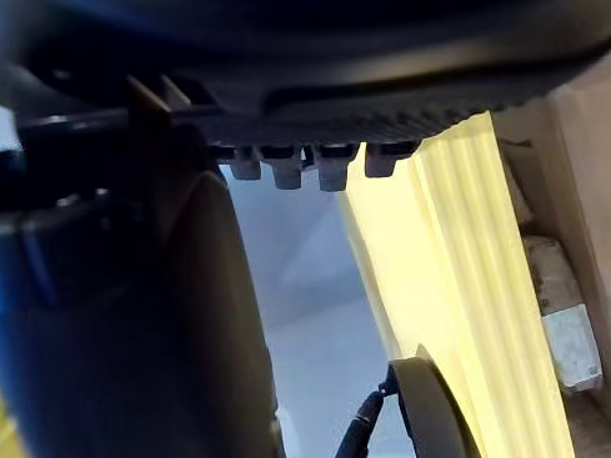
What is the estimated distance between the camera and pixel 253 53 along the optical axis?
0.06m

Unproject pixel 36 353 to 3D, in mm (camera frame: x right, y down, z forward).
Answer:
(-34, 16, 45)

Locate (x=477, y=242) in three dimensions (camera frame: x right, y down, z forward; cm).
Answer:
(9.1, 0.7, 21.0)

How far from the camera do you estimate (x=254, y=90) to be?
0.06 metres

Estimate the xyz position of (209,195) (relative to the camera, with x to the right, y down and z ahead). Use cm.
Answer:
(-1.6, -0.6, 6.3)

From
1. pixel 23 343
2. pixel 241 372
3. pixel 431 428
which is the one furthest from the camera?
pixel 431 428

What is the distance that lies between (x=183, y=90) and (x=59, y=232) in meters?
0.03

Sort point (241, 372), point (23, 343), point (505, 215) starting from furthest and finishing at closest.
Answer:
point (505, 215)
point (241, 372)
point (23, 343)

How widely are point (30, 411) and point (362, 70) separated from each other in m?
0.07

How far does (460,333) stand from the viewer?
23.4cm

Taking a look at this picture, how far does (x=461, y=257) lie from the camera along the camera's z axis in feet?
0.70

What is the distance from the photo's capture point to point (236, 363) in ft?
0.21

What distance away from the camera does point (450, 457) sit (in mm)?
321

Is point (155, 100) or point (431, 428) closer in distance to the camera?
point (155, 100)

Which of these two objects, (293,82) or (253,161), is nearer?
(293,82)

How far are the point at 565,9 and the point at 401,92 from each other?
2.4cm

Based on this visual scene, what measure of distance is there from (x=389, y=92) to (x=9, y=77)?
62 mm

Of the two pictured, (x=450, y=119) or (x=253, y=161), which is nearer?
(x=450, y=119)

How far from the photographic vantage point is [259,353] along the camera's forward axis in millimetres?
77

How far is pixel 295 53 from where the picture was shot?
0.06 m

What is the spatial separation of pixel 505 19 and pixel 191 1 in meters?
0.04

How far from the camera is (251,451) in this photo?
68 mm

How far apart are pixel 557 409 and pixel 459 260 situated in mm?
124
